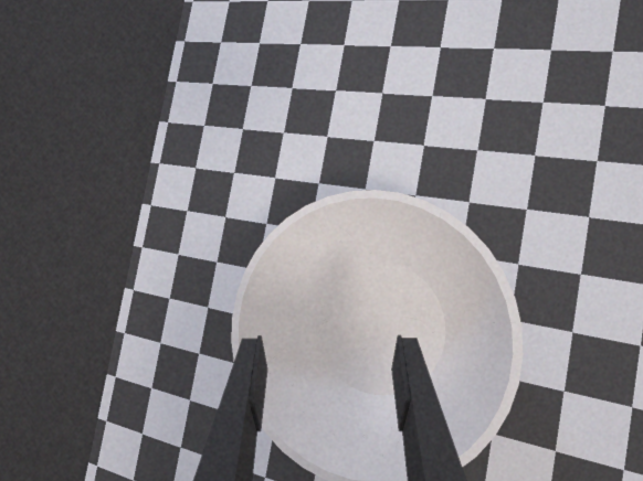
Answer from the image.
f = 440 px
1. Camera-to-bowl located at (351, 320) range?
About 19.0 cm.
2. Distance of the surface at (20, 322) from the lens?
Maybe 25.3 cm.
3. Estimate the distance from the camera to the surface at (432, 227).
That's 16.4 cm.
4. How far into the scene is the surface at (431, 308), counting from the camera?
Maybe 18.1 cm.
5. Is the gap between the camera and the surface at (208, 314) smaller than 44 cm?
yes
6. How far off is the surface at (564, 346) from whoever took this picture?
It's about 16.9 cm away.
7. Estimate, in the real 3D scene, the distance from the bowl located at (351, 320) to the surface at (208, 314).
approx 7.3 cm
